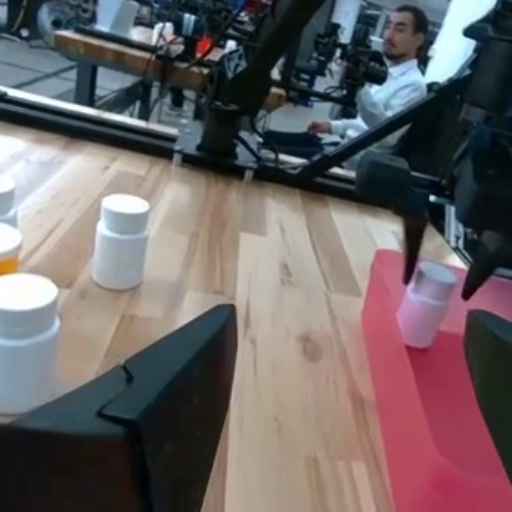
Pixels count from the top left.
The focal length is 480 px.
Question: how much left or right till im lined up with the bottle at [120, 256]
Roughly is fine.
Answer: left: 17 centimeters

Question: The bottle at [120, 256]: still ahead of the fingertips after they advance 50 centimeters in the direction they face? Return a boolean.
Answer: false

